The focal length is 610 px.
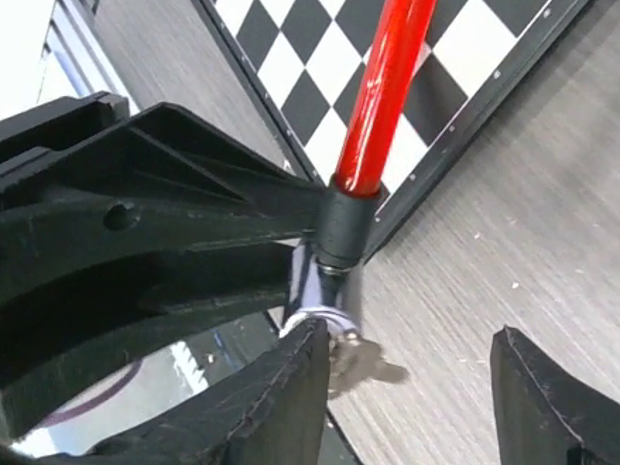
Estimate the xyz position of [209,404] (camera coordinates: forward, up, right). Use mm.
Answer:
(96, -26, -15)

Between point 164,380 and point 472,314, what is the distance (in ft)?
1.164

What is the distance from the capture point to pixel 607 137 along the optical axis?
0.867ft

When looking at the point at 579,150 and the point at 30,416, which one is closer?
the point at 30,416

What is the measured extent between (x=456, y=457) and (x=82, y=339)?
0.231 m

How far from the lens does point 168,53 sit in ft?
1.823

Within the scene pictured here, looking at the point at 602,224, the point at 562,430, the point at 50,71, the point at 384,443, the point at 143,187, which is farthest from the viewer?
the point at 50,71

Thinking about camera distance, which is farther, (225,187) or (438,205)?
(438,205)

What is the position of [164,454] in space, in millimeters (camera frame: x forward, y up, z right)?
(73, -26, -16)

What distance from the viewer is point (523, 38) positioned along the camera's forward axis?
0.274 metres

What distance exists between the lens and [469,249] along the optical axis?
326 mm

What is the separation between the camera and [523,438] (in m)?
0.097

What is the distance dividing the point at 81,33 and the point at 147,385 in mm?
364

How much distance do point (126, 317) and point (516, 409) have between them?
0.444 feet

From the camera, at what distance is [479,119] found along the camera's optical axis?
0.295 meters

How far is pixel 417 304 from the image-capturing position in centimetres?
35.6

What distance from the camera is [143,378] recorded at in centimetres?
61.8

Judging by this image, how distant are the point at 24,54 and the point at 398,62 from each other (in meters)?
0.699

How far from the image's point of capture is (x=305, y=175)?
393 mm

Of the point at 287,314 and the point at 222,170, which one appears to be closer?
the point at 287,314

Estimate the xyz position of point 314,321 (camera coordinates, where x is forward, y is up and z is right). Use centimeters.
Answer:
(14.7, -2.1, 0.1)

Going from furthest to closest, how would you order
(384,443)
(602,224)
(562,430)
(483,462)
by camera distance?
(384,443) > (483,462) > (602,224) > (562,430)

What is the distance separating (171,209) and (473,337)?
0.200 metres
